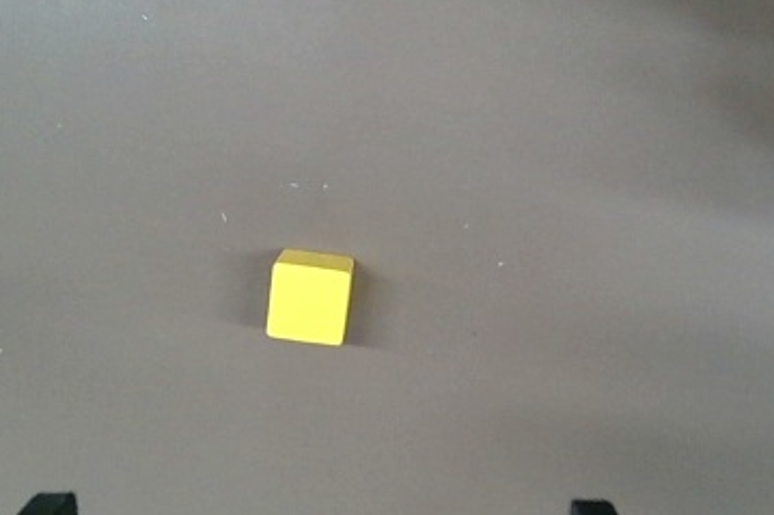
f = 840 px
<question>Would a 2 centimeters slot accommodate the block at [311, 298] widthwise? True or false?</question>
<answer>false</answer>
